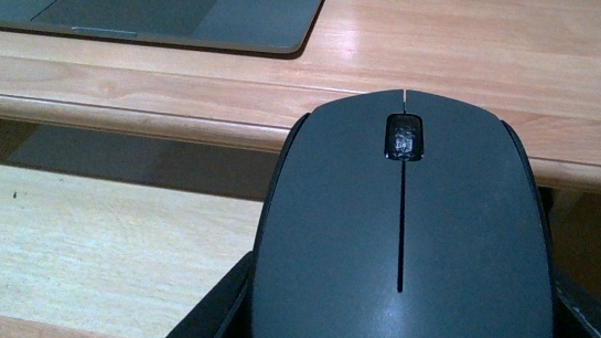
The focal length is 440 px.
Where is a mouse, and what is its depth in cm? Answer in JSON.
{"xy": [403, 302], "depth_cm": 7.4}
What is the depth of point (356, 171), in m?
0.09
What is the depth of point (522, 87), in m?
0.30
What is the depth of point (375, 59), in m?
0.32
